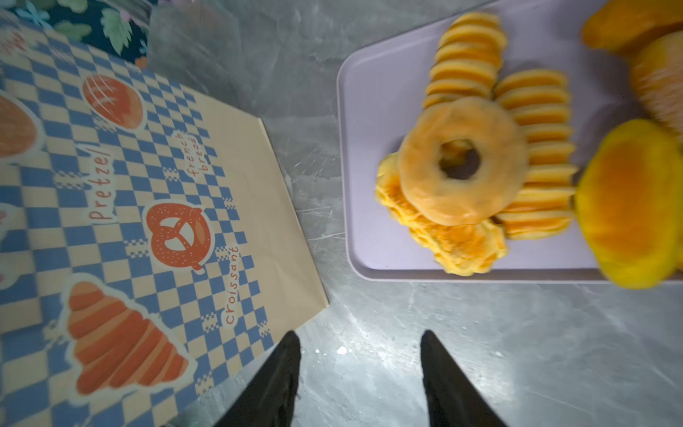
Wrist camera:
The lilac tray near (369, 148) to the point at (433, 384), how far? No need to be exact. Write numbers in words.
twenty-six centimetres

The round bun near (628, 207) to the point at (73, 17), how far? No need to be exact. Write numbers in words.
eighty-three centimetres

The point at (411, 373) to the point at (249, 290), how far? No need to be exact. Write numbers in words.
eighteen centimetres

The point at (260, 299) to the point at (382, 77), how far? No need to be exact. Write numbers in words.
twenty-eight centimetres

